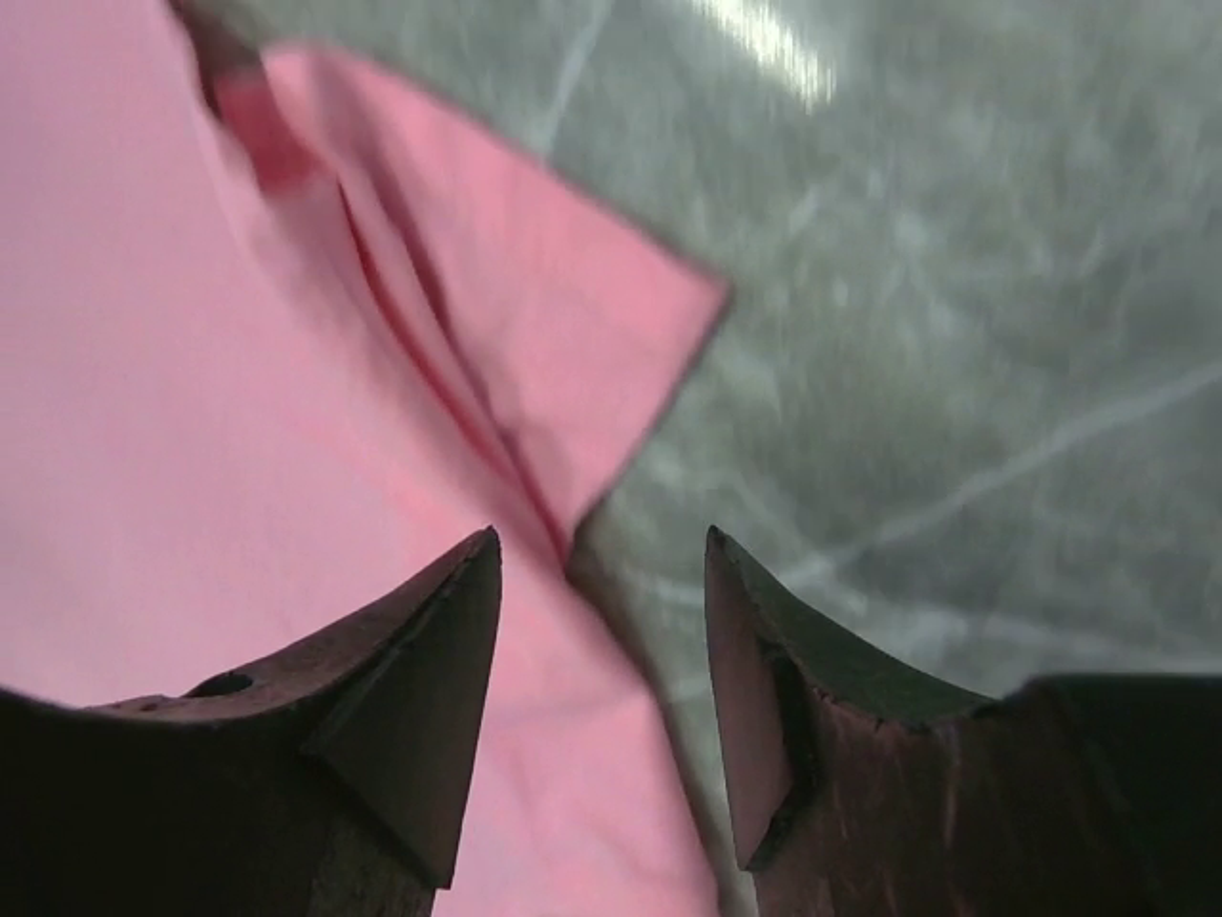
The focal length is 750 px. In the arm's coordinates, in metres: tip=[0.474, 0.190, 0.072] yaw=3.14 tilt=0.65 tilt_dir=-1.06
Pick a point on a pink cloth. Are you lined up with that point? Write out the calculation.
Pink cloth: at (333, 339)
Where the gripper would land if it went straight down: (680, 462)
Error right in the image ≈ -0.092 m
Error up in the image ≈ 0.031 m
Image right, in the arm's axes = (cos(yaw), sin(yaw)) = (cos(3.14), sin(3.14)) = (-1.000, 0.002)
Image up, in the arm's axes = (-sin(yaw), cos(yaw)) = (-0.002, -1.000)
Move = error right × image right + error up × image up = -0.092 × (-1.000, 0.002) + 0.031 × (-0.002, -1.000) = (0.092, -0.031) m
Goal = tip + move = (0.474, 0.190) + (0.092, -0.031) = (0.566, 0.159) m
Length of the move = √(0.092² + (-0.031)²) = 0.097 m
Lined up (within 0.02 m)? 0.097 ≥ 0.02, so no
